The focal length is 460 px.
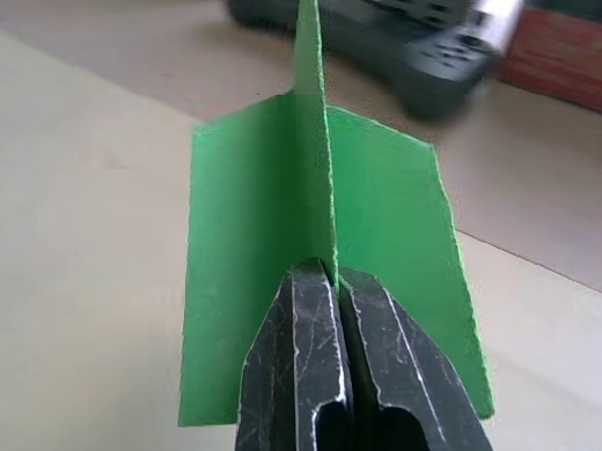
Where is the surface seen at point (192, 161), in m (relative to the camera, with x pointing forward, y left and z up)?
(0.138, 0.033, 0.020)

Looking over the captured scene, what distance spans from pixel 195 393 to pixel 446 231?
7.5cm

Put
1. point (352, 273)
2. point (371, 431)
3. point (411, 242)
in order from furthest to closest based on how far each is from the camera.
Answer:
point (411, 242), point (352, 273), point (371, 431)

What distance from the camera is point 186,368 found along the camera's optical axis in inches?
4.08

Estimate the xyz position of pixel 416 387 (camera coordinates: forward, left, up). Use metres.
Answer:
(0.062, -0.016, -0.022)

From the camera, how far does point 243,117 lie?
5.65 inches

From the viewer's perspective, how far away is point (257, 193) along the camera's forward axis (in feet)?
0.414

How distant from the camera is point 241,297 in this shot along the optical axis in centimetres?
10.9

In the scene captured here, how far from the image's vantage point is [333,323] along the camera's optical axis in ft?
0.230

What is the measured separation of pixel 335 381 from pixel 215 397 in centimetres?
4.7

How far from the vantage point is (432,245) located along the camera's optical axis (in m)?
0.119

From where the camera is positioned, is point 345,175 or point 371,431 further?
point 345,175

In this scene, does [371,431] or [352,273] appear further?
[352,273]

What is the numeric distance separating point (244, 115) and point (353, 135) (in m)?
0.036

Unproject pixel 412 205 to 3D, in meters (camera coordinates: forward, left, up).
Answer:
(0.125, -0.031, 0.006)

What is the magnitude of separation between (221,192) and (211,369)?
5.0 cm

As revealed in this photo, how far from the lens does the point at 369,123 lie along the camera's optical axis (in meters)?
0.137

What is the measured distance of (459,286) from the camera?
0.375 feet

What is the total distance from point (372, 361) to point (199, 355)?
0.054 metres

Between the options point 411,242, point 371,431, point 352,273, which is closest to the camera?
point 371,431

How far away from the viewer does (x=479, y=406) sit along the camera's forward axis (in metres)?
0.097

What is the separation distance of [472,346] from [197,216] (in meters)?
0.078
